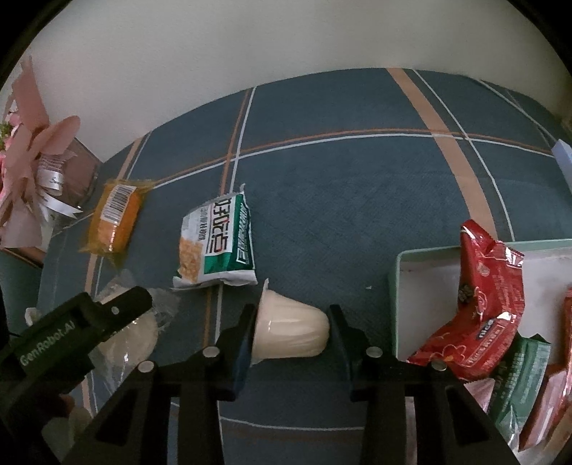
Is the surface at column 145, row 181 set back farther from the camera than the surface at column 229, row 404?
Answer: Yes.
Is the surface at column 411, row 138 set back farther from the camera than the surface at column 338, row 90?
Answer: No.
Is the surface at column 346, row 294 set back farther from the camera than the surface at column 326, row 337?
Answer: Yes.
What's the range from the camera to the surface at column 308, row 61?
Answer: Roughly 241 mm.
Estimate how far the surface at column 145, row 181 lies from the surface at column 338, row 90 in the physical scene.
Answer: Roughly 255 mm.
